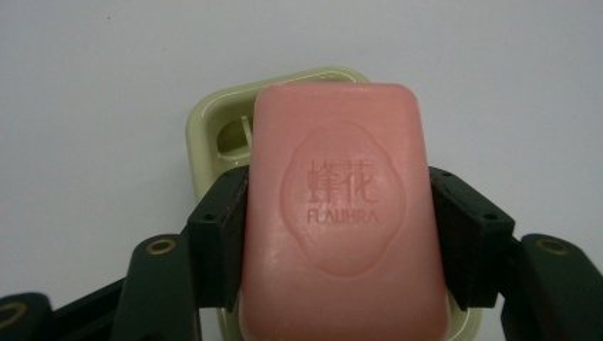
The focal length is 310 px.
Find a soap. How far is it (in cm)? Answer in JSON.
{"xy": [342, 282], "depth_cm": 7.3}
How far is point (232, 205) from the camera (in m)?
0.076
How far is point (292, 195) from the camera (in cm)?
8.0
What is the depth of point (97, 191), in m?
0.148
